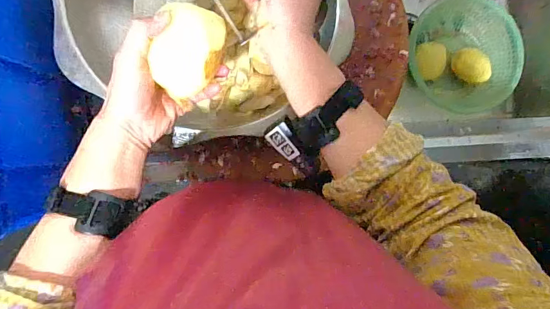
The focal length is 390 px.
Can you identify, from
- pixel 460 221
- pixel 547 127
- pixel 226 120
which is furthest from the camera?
pixel 547 127

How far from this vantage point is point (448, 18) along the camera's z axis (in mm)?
837

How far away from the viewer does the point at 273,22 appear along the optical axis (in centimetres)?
38.3

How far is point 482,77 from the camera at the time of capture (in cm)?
80.5

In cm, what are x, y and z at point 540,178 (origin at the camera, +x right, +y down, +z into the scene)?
(59.4, 5.5, 81.4)

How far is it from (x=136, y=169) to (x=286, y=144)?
14.7 cm

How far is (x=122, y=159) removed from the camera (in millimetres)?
385

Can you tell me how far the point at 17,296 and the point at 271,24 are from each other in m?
0.30

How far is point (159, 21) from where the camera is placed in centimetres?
36.7

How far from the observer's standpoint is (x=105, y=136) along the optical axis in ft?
1.25

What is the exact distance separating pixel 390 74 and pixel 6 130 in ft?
1.51

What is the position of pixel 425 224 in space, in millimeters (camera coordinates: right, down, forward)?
(129, 60, 324)

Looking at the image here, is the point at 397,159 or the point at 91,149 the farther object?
the point at 91,149

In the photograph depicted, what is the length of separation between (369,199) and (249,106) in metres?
0.25

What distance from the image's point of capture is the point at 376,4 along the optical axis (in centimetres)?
56.5

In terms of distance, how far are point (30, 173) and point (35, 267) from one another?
129mm

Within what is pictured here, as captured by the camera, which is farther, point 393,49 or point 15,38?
point 393,49

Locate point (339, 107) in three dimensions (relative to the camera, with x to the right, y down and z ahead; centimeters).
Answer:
(6.2, -4.5, 36.7)

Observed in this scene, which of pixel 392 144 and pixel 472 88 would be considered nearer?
pixel 392 144

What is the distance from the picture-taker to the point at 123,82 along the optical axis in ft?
1.23

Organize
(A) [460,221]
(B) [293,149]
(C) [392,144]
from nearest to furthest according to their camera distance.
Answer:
(A) [460,221], (C) [392,144], (B) [293,149]

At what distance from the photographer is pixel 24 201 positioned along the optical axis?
0.42m

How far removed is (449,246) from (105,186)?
0.989ft
